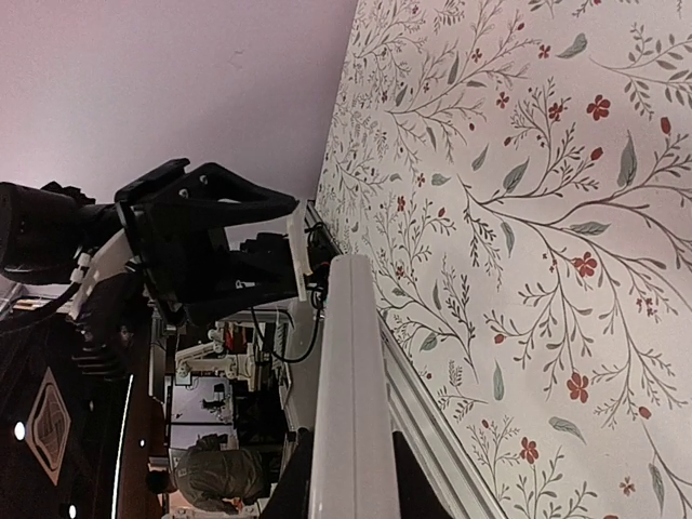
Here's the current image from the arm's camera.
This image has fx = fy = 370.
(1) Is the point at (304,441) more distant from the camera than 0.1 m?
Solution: no
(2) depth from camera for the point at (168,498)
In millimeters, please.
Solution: 2760
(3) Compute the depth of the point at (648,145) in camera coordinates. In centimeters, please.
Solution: 14.6
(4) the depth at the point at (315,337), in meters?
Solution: 0.655
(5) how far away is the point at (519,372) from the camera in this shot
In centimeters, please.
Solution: 23.2
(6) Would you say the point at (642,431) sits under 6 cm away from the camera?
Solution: no
